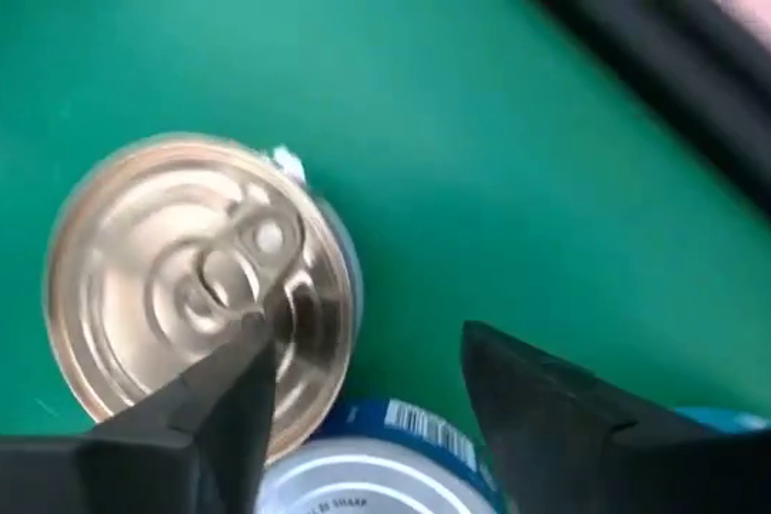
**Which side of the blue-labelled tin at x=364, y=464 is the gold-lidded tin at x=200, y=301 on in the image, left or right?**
left

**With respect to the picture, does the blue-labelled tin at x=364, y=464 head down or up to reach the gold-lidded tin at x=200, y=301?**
up

